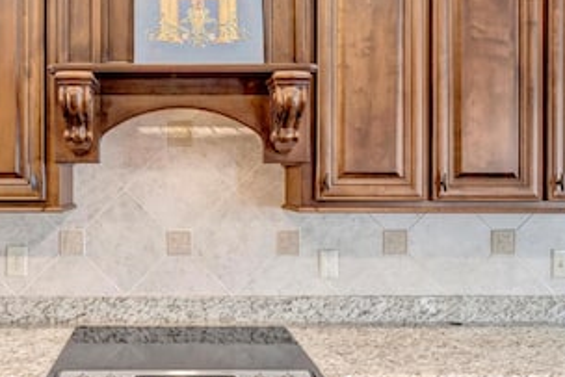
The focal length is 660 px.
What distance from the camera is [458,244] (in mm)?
2604

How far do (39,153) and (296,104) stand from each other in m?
0.83

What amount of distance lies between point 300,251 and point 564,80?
3.40 feet

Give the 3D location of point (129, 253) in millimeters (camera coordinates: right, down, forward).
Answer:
(-567, 241, 2398)

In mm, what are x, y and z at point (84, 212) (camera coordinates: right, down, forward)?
(-729, 90, 2369)

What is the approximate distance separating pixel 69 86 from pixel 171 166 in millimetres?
597

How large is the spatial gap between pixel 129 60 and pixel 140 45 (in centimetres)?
6

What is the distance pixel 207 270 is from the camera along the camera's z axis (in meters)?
2.44

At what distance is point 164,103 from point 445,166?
36.6 inches

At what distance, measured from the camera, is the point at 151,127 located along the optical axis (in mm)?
2392

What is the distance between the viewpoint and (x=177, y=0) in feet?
6.61

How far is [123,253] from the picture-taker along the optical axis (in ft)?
7.86

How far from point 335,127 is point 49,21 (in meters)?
0.98

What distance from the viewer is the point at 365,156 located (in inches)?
87.1

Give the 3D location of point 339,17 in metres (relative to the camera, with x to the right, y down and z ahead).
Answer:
(0.17, -0.55, 2.19)

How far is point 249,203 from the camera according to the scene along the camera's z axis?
2462 mm

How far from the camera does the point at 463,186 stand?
227 centimetres

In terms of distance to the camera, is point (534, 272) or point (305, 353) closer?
point (305, 353)

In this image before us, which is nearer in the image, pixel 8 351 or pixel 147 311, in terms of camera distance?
pixel 8 351

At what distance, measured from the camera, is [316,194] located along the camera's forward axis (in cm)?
220

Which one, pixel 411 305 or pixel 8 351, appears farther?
pixel 411 305
